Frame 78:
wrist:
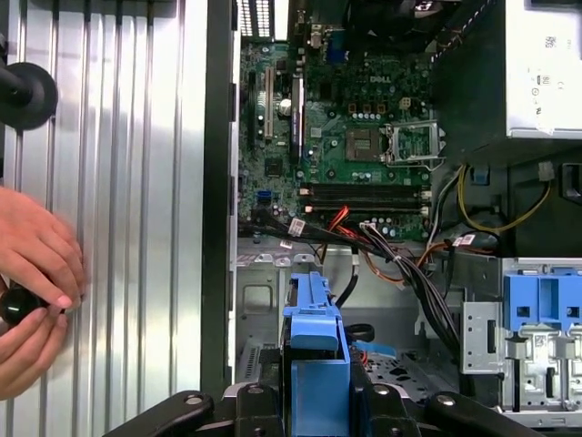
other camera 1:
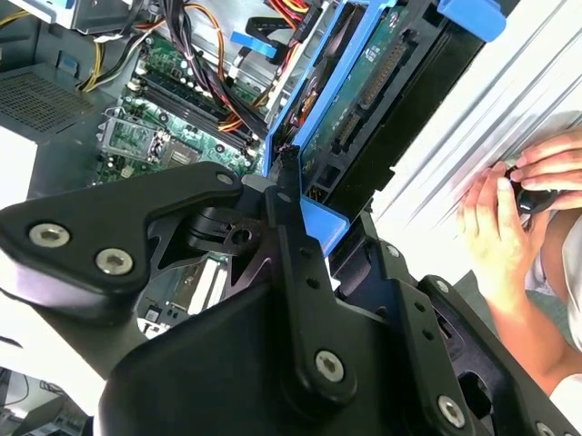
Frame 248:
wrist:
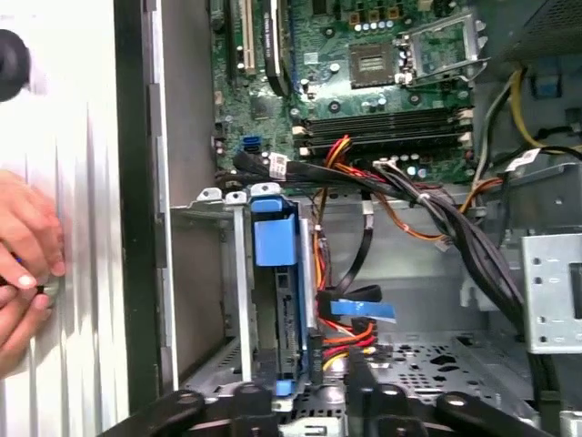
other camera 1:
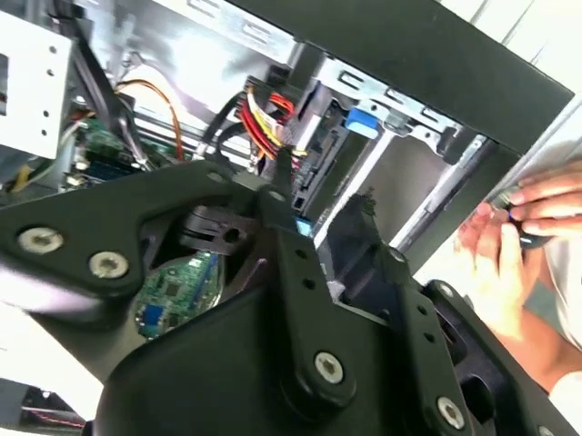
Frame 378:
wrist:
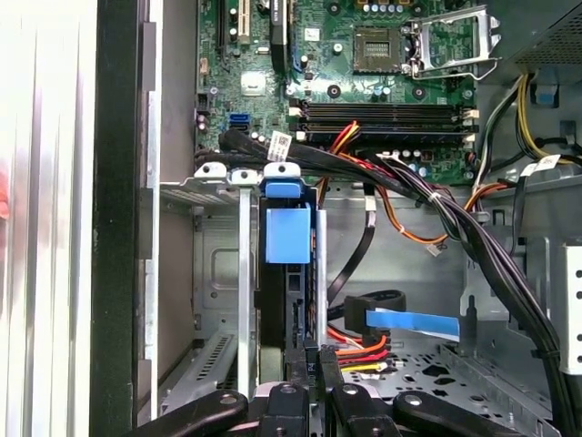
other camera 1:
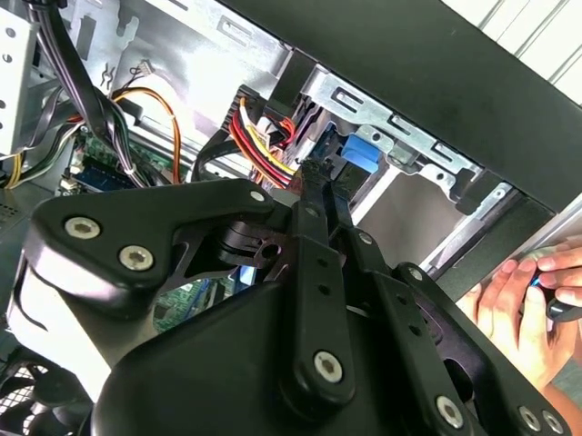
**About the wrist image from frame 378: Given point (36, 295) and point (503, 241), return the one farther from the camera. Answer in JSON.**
{"result": "point (36, 295)"}

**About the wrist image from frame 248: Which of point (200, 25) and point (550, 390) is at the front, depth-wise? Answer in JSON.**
{"result": "point (550, 390)"}

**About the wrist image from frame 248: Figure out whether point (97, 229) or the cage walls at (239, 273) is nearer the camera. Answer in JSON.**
{"result": "cage walls at (239, 273)"}

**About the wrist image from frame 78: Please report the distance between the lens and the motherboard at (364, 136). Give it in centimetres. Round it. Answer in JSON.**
{"result_cm": 45}

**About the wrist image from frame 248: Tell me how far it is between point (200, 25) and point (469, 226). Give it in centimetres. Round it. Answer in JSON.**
{"result_cm": 30}

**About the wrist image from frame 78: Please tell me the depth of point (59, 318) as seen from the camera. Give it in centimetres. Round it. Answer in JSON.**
{"result_cm": 42}

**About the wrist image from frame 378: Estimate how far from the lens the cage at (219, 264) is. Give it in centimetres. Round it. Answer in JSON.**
{"result_cm": 32}

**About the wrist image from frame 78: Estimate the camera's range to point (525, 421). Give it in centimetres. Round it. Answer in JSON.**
{"result_cm": 30}

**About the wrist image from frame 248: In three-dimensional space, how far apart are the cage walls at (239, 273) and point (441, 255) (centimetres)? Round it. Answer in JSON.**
{"result_cm": 22}

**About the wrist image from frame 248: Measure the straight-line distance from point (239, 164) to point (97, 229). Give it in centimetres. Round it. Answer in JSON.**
{"result_cm": 20}

